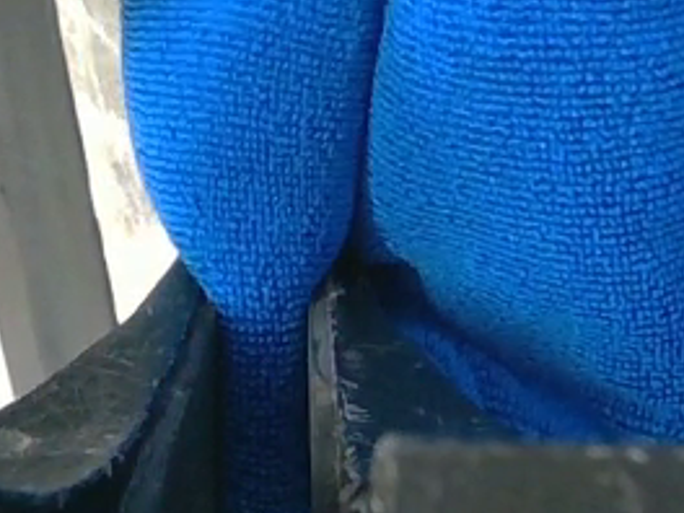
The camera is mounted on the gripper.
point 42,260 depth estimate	32.6 centimetres.
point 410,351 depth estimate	10.0 centimetres.
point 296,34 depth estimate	11.0 centimetres.
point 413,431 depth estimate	8.1 centimetres.
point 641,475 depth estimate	3.4 centimetres.
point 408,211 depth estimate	11.8 centimetres.
